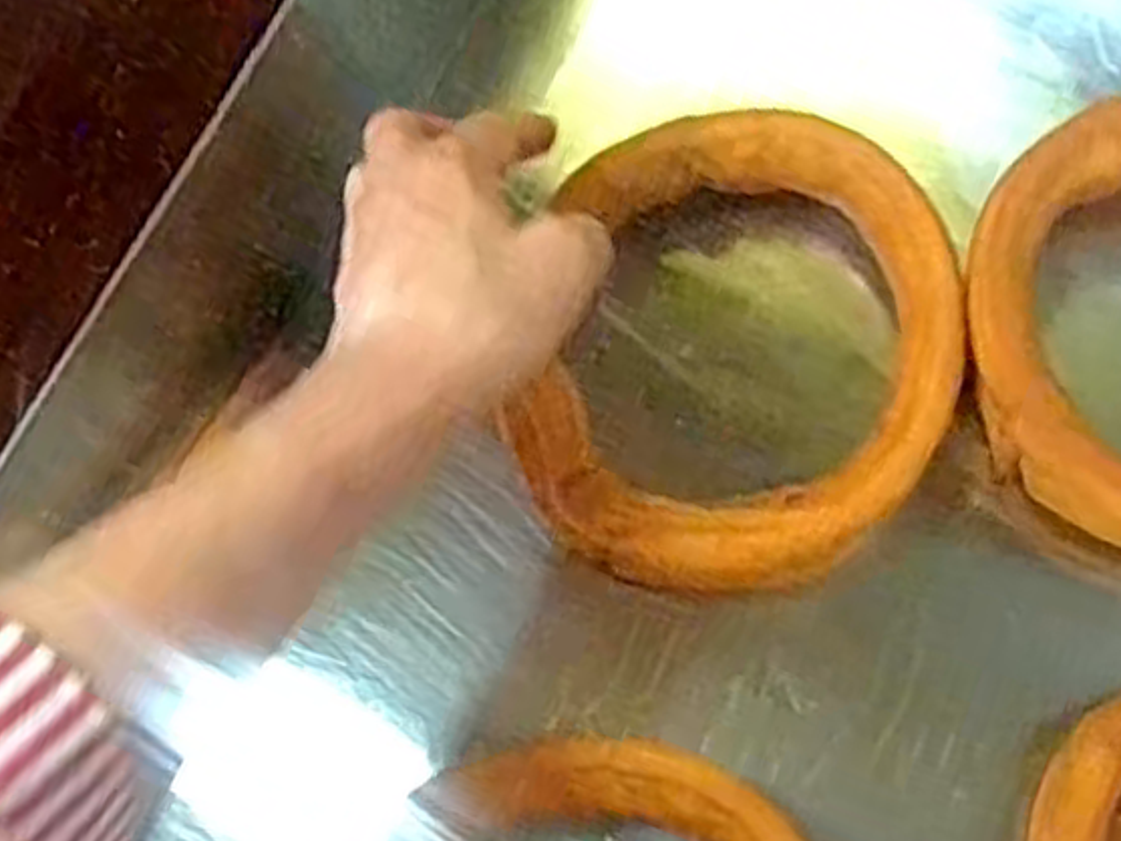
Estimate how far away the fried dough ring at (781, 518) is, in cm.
47.0
